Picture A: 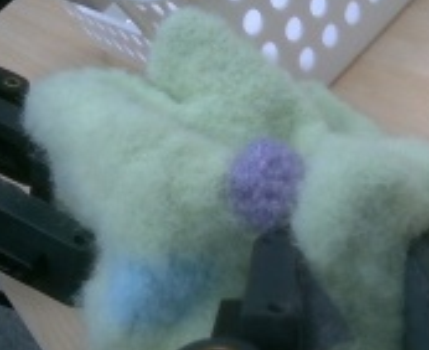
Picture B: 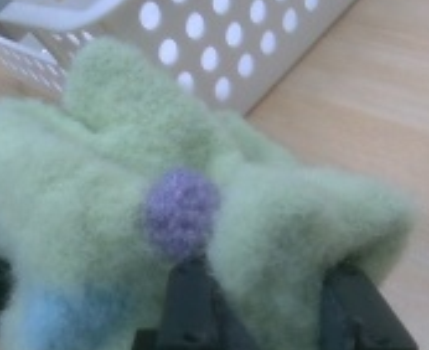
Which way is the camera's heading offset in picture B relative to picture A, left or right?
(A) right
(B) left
(A)
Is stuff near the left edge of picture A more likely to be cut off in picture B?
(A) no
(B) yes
(B)
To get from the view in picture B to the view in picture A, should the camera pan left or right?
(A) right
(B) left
(B)
